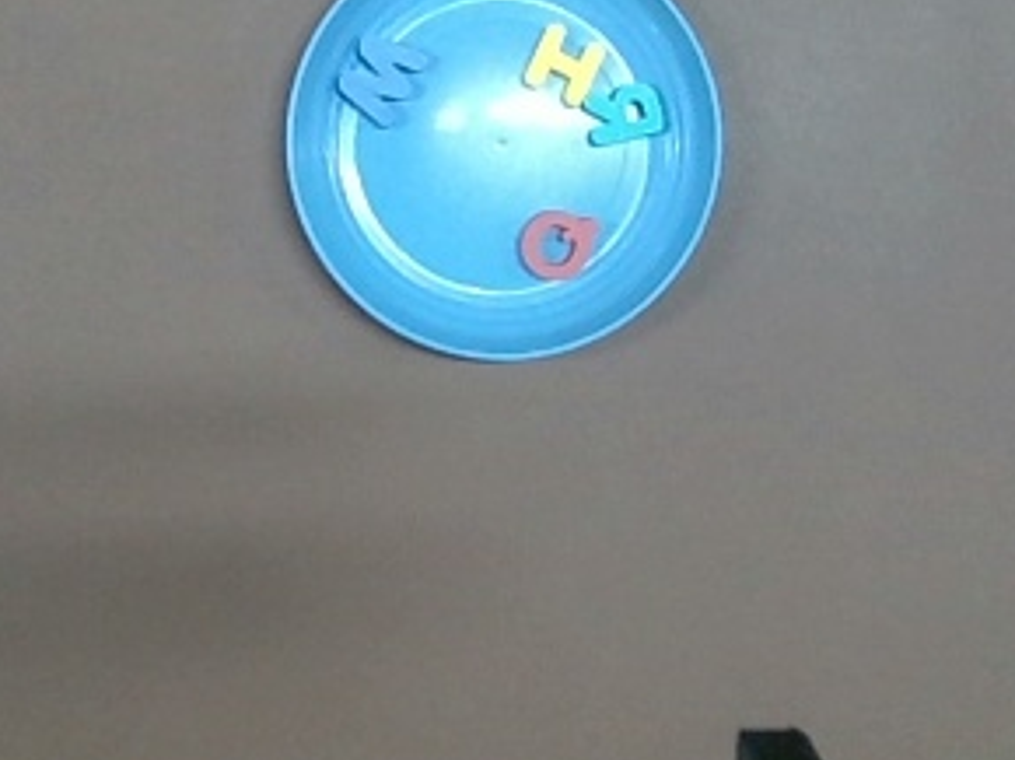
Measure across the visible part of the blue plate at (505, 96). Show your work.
Actual size ≈ 19.6 cm
Edge pixels: (288, 141), (719, 141)
Size in pixels = 719 − 288 = 431 px
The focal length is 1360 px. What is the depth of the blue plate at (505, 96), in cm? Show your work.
Distance from the camera = focal length × actual size / size in pixels = 1360 × 19.6 / 431 = 61.8 cm
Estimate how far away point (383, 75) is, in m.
0.627
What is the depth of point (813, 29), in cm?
63.7
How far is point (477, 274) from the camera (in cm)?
63.7
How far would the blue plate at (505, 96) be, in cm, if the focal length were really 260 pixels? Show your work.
Distance from the camera = focal length × actual size / size in pixels = 260 × 19.6 / 431 = 11.8 cm
